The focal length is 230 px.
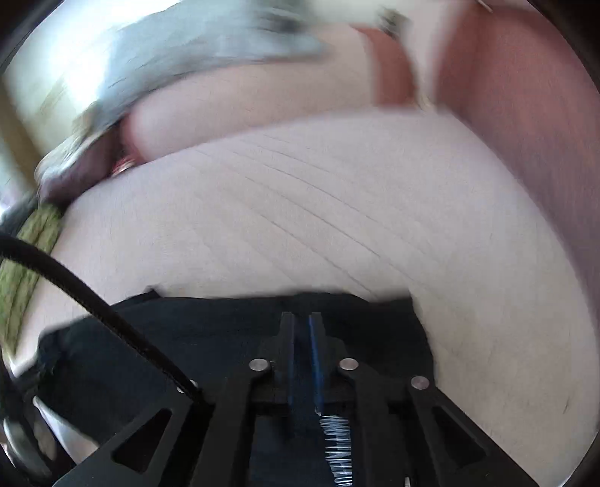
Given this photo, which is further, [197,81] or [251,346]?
[197,81]

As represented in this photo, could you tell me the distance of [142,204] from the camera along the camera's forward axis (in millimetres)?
379

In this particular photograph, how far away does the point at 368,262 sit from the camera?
0.719 feet

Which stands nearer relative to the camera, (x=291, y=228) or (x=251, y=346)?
(x=251, y=346)

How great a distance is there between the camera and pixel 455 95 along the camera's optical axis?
392 mm

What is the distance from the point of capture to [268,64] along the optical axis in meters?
0.397

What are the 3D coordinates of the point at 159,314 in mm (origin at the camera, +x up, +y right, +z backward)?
(-67, -136, -186)

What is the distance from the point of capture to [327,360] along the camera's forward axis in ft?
0.271

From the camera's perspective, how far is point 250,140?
43.7 cm

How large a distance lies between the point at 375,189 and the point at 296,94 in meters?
0.329

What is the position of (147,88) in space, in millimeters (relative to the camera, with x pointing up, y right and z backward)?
(433, -410, -420)

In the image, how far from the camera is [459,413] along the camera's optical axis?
1.79 inches

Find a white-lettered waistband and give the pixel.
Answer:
[335,446]

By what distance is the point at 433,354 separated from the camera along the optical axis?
0.497ft

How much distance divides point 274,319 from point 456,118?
60.8 cm

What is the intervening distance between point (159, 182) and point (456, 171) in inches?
21.94

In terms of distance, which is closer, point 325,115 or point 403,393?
point 403,393

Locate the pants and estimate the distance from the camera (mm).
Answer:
[209,330], 174 mm

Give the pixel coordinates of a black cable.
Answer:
(92, 295)

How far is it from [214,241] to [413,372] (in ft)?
0.842
